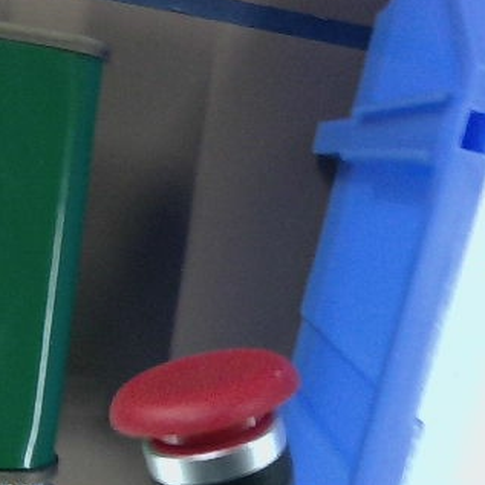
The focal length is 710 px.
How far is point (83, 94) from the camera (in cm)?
23.9
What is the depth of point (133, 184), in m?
0.313
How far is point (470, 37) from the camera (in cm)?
18.8
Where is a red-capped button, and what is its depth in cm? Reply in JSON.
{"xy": [214, 398], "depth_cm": 14.1}
